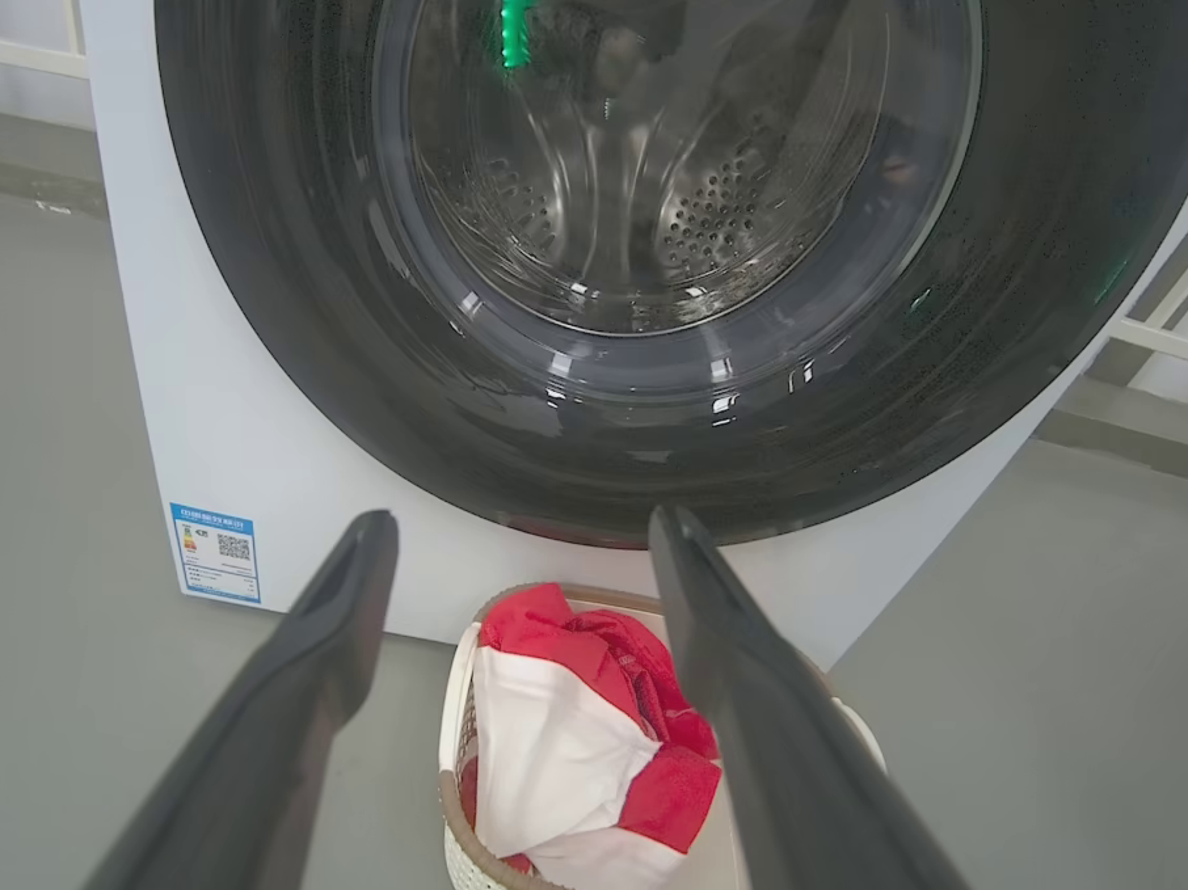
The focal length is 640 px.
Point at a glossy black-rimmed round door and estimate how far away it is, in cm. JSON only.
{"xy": [601, 418], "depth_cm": 42.3}
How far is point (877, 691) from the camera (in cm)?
69.5
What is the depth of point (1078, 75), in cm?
27.6
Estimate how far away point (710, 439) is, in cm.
42.0
